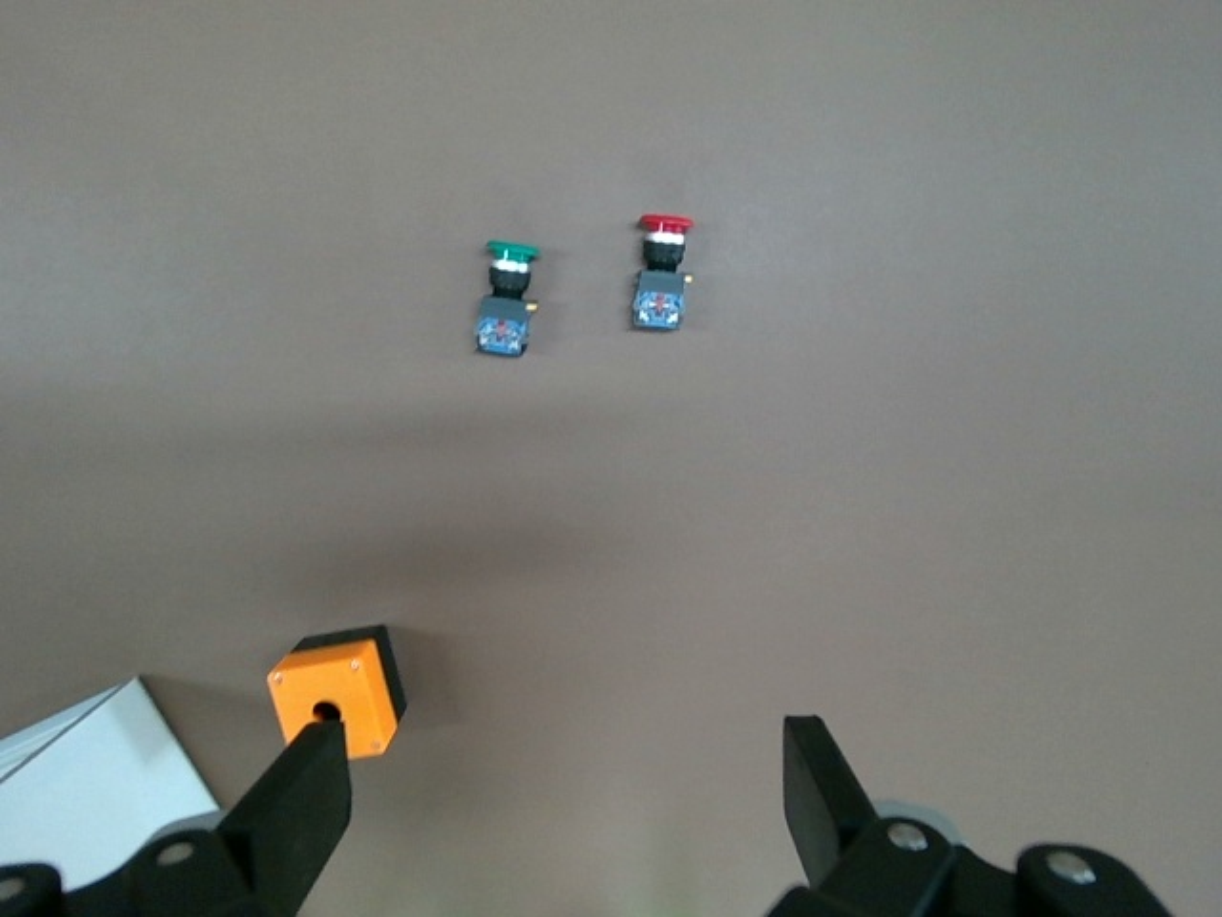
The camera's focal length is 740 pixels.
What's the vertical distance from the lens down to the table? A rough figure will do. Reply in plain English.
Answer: The camera is at 22 in.
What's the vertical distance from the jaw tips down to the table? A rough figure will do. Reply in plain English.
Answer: The drop is 16 in.
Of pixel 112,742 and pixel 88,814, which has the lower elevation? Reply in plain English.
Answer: It's pixel 112,742.
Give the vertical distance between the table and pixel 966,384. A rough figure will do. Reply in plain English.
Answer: Its height is 0 in.
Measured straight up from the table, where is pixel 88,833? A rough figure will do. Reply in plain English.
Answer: It's 5 in up.
